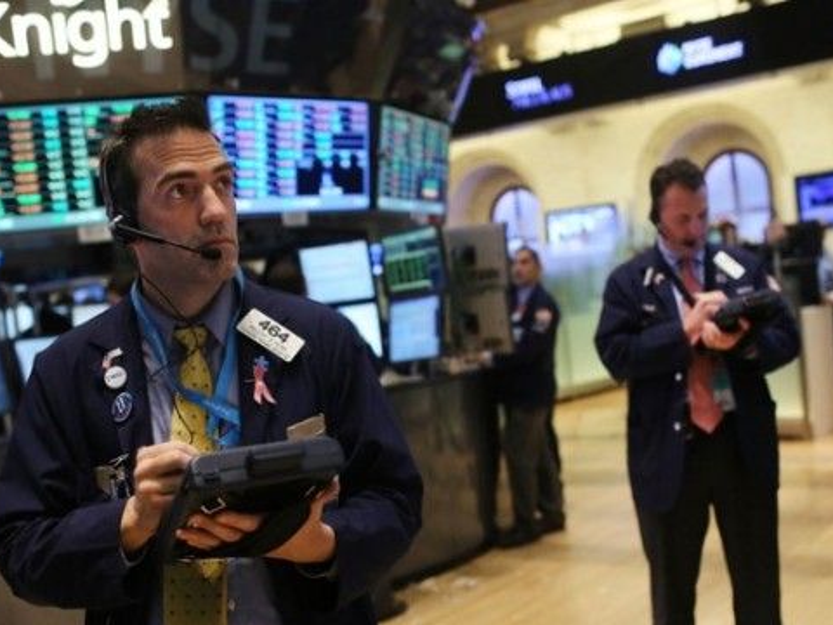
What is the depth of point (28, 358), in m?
5.551
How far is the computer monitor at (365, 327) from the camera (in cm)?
644.1
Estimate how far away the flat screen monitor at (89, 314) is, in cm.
700.4
